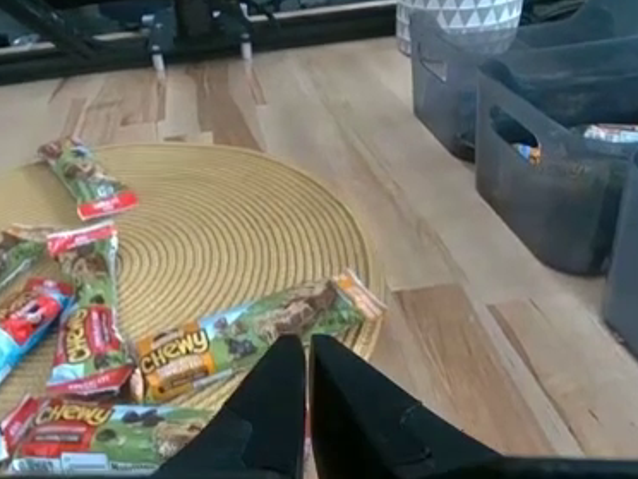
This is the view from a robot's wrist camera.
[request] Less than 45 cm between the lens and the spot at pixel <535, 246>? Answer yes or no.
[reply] yes
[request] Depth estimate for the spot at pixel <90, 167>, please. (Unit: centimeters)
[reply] 41.2
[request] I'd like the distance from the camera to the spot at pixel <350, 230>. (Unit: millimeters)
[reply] 371
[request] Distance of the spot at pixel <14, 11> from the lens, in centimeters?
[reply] 61.5
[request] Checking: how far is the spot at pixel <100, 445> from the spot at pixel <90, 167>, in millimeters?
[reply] 258
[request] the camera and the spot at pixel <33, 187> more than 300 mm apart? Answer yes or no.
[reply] yes
